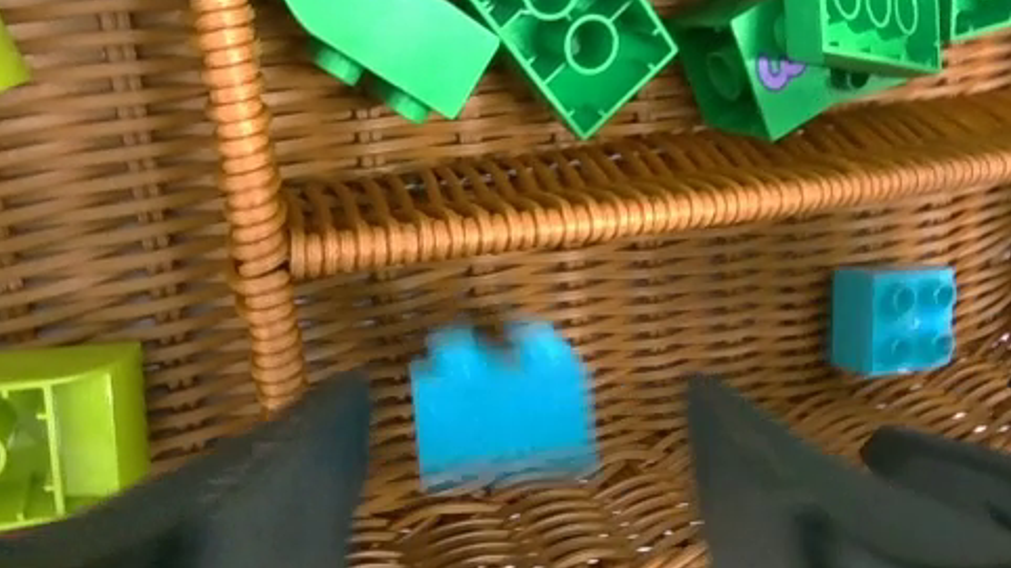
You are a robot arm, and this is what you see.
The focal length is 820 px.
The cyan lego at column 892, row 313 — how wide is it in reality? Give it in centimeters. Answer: 3.6 centimeters
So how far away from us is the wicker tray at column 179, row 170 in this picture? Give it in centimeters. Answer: 17.9 centimeters
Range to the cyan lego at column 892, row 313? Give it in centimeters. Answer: 25.3 centimeters
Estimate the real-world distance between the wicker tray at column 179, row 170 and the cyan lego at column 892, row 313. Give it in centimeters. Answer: 20.3 centimeters
